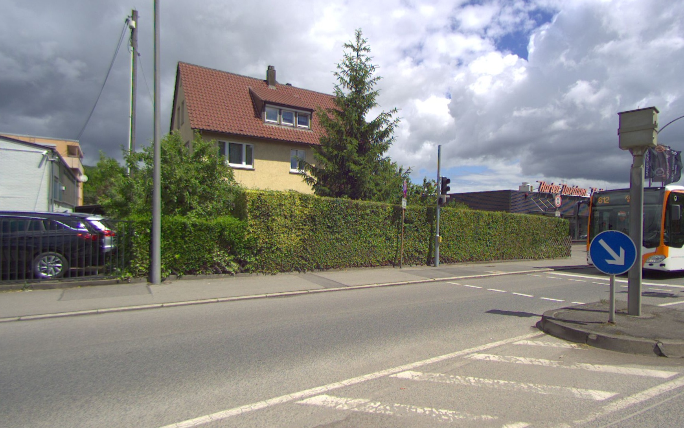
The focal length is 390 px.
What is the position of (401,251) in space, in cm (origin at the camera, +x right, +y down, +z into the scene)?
(208, 125, 1330)

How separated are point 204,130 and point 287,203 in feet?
45.1

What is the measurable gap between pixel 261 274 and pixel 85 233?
4112 mm

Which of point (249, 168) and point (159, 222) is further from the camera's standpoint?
point (249, 168)

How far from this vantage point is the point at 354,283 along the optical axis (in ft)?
31.6

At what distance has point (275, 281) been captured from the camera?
9482mm

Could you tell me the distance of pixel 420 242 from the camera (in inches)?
544

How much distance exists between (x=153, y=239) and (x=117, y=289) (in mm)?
1382

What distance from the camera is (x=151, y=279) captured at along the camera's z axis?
897cm

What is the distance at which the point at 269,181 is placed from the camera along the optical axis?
2427 centimetres

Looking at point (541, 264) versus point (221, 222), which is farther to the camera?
point (541, 264)

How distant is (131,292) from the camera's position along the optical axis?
783 centimetres

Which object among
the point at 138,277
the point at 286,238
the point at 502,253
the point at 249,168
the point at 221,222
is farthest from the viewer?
the point at 249,168

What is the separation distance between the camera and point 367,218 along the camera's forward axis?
1244 cm

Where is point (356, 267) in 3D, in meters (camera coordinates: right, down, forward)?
(0.48, 1.63, 12.22)

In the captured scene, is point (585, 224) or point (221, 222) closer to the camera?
point (221, 222)

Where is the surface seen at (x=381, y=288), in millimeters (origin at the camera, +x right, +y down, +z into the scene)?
(942, 1697, 9096)

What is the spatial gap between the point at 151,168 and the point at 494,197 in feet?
91.9

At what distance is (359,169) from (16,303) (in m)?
10.9

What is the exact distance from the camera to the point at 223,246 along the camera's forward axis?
1008 centimetres

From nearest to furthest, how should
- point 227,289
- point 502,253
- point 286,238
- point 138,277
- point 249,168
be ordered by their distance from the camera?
point 227,289 → point 138,277 → point 286,238 → point 502,253 → point 249,168

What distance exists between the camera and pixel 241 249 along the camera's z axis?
10.4m

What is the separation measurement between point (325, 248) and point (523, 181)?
114 ft
